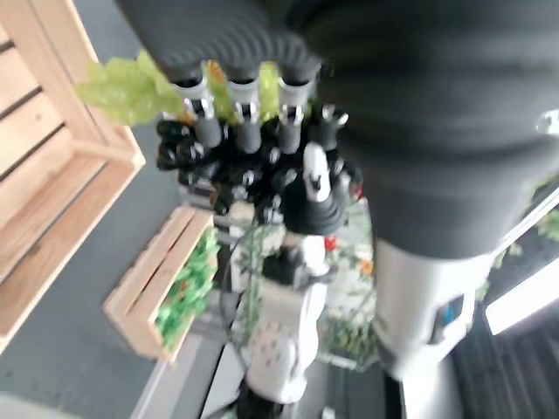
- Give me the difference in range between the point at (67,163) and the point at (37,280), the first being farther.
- 136 millimeters
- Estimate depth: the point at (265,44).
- 71 millimeters
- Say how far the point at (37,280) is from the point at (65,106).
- 272 millimeters
